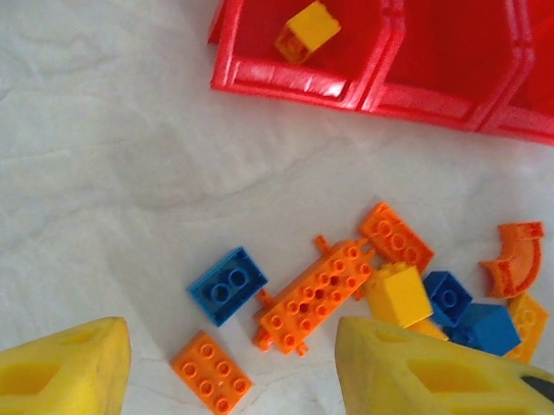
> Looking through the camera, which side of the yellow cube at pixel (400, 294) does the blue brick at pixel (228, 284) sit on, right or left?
left
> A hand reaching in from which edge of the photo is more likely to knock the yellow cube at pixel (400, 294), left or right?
right
